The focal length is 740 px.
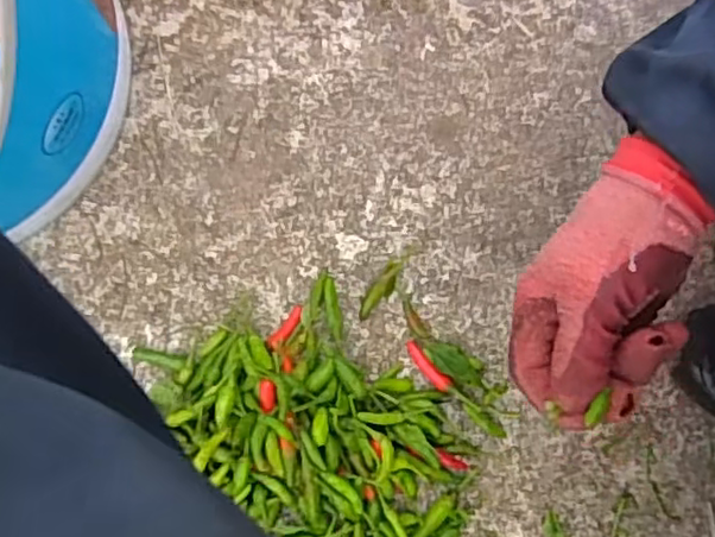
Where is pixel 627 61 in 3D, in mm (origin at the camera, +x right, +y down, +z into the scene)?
(132, -101, 360)

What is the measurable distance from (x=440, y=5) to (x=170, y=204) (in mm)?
227

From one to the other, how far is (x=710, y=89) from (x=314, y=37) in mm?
269

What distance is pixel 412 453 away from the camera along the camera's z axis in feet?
1.528

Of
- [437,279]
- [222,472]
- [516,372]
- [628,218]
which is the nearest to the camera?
[628,218]

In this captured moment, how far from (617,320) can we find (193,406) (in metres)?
0.255

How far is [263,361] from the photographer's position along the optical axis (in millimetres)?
457

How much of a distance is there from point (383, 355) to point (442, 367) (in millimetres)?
40

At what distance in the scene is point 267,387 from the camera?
1.496 feet

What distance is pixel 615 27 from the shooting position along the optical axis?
50.5 cm

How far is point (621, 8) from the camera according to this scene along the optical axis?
509 millimetres

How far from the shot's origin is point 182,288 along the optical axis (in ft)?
1.595

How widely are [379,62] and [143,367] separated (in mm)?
255

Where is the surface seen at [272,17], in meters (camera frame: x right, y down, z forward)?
(-0.058, -0.172, 0.505)

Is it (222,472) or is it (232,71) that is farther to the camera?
(232,71)

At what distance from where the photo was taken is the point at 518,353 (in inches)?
14.45

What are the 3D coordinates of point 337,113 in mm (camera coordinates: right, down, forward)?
(-13, -103, 494)

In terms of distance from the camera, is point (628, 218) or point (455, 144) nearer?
point (628, 218)

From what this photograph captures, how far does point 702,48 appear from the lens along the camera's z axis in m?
0.335

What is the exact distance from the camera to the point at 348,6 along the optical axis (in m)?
0.504

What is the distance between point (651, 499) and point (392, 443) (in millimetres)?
172

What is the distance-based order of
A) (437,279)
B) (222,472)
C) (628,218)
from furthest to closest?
(437,279) → (222,472) → (628,218)

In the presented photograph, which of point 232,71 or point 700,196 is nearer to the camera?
point 700,196
